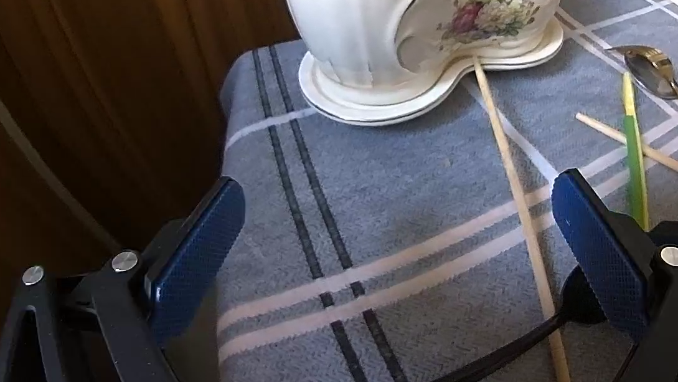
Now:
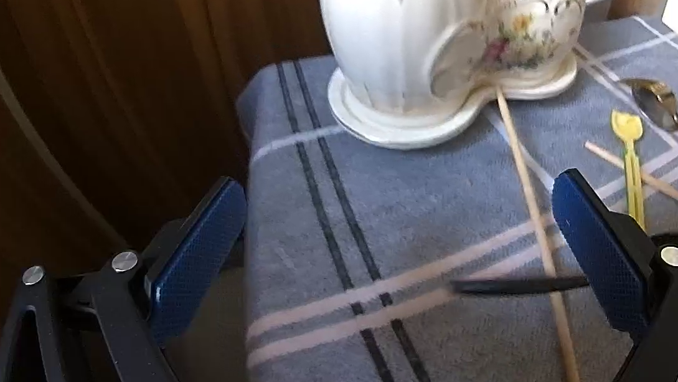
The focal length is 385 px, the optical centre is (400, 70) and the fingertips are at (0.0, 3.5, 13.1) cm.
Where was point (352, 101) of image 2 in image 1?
[322, 80]
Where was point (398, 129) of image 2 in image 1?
[369, 106]
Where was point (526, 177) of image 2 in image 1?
[506, 150]
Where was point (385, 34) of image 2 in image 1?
[341, 1]
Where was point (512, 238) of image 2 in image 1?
[496, 220]
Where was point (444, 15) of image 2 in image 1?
out of view
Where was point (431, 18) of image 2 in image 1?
out of view
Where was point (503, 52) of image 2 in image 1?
[477, 17]
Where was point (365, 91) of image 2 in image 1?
[330, 66]
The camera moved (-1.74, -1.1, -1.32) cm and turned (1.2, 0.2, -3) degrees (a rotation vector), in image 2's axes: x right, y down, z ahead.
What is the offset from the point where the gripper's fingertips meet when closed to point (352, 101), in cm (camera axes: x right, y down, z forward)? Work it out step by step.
Same point in image 1: (322, 80)
Lens distortion: small
Without the rotation = (322, 80) rotated by (-1.2, -0.2, 3) degrees = (320, 84)
Shift in x = 320 - 352 = -32 px
Pixels from centre = 320 - 400 = -80 px
Depth = (focal length * move right - pixels from centre * move ahead) / shift = (385 * (-1.74) - (-80) * (-1.32)) / (-32) = (-669.9 - 105.6) / (-32) = -775.5 / (-32) = 24.2 cm
Right of the camera = (x - centre x) * depth / focal length = (352 - 400) * 24.2 / 385 = -3.0 cm
Down from the camera = (y - centre y) * depth / focal length = (101 - 70) * 24.2 / 385 = 1.9 cm
Offset = (right, down, depth) - fingertips = (-3.0, 1.9, 24.2) - (0.0, 3.5, 13.1) = (-3.0, -1.6, 11.1) cm
Would closing now pinch that exact spot? no
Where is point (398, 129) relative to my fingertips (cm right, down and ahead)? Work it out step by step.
Same point in image 1: (369, 106)
Lens distortion: small
Without the rotation = (369, 106) rotated by (-1.2, -0.2, 3) degrees = (366, 112)
Shift in x = 366 - 398 = -32 px
Pixels from centre = 366 - 400 = -34 px
Depth = (focal length * move right - pixels from centre * move ahead) / shift = (385 * (-1.74) - (-34) * (-1.32)) / (-32) = (-669.9 - 44.88) / (-32) = -714.78 / (-32) = 22.3 cm
Right of the camera = (x - centre x) * depth / focal length = (398 - 400) * 22.3 / 385 = -0.1 cm
Down from the camera = (y - centre y) * depth / focal length = (129 - 70) * 22.3 / 385 = 3.4 cm
Offset = (right, down, depth) - fingertips = (-0.1, 3.4, 22.3) - (0.0, 3.5, 13.1) = (-0.1, -0.1, 9.2) cm
Would closing now pinch that exact spot? no
